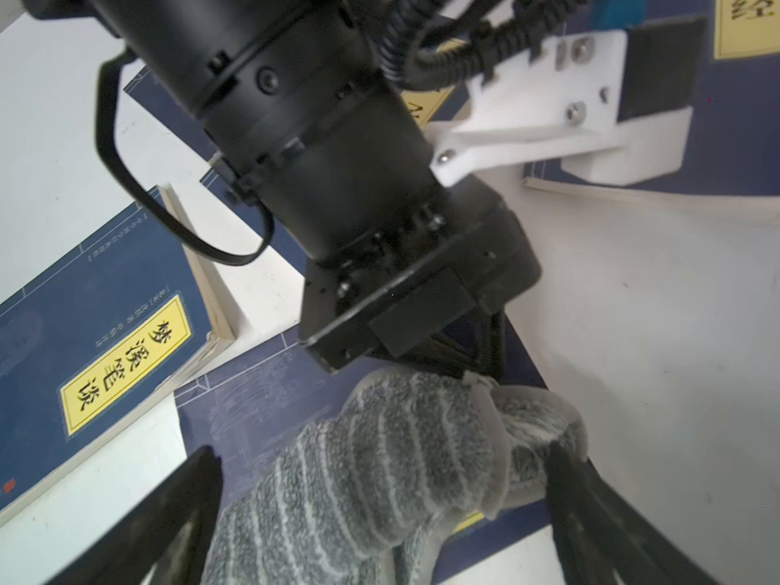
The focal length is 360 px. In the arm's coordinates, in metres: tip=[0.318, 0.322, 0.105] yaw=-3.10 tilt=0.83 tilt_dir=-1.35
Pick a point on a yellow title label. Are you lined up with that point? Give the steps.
Yellow title label: at (145, 347)
Going straight down, the gripper lands at: (384, 456)
Gap right in the picture ≈ -0.162 m
Gap up in the picture ≈ 0.045 m
Picture right, in the arm's axes = (cos(yaw), sin(yaw)) = (cos(-3.10), sin(-3.10)) = (-0.999, -0.042)
Picture up, in the arm's axes = (-sin(yaw), cos(yaw)) = (0.042, -0.999)
Move = gap right × picture right + gap up × picture up = -0.162 × (-0.999, -0.042) + 0.045 × (0.042, -0.999) = (0.164, -0.038) m
Target = tip + move = (0.318, 0.322) + (0.164, -0.038) = (0.482, 0.284) m
Distance to move = √(0.164² + (-0.038)²) = 0.168 m
Lined up (within 0.02 m)? 0.168 ≥ 0.02, so no
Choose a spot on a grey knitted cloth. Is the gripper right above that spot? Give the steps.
Grey knitted cloth: at (430, 449)
Going straight down, the gripper lands at: (384, 456)
Gap right in the picture ≈ 0.014 m
Gap up in the picture ≈ 0.002 m
Picture right, in the arm's axes = (cos(yaw), sin(yaw)) = (cos(-3.10), sin(-3.10)) = (-0.999, -0.042)
Picture up, in the arm's axes = (-sin(yaw), cos(yaw)) = (0.042, -0.999)
Move = gap right × picture right + gap up × picture up = 0.014 × (-0.999, -0.042) + 0.002 × (0.042, -0.999) = (-0.014, -0.003) m
Target = tip + move = (0.318, 0.322) + (-0.014, -0.003) = (0.304, 0.319) m
Distance to move = √((-0.014)² + (-0.003)²) = 0.014 m
Lined up (within 0.02 m)? 0.014 < 0.02, so yes
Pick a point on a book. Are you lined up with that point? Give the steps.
Book: at (95, 340)
Going straight down, the gripper lands at: (384, 456)
Gap right in the picture ≈ -0.204 m
Gap up in the picture ≈ 0.050 m
Picture right, in the arm's axes = (cos(yaw), sin(yaw)) = (cos(-3.10), sin(-3.10)) = (-0.999, -0.042)
Picture up, in the arm's axes = (-sin(yaw), cos(yaw)) = (0.042, -0.999)
Move = gap right × picture right + gap up × picture up = -0.204 × (-0.999, -0.042) + 0.050 × (0.042, -0.999) = (0.206, -0.041) m
Target = tip + move = (0.318, 0.322) + (0.206, -0.041) = (0.524, 0.281) m
Distance to move = √(0.206² + (-0.041)²) = 0.210 m
Lined up (within 0.02 m)? 0.210 ≥ 0.02, so no
